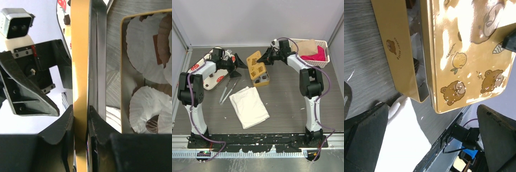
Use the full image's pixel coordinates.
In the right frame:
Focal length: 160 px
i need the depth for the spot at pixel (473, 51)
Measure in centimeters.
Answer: 16.9
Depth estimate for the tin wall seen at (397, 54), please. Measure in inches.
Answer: 7.8
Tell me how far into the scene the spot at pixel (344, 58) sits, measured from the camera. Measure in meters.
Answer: 0.170
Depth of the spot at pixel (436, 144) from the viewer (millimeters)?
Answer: 590
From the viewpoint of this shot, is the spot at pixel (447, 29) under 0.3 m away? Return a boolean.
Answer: true
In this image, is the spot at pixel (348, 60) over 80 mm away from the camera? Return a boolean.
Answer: true
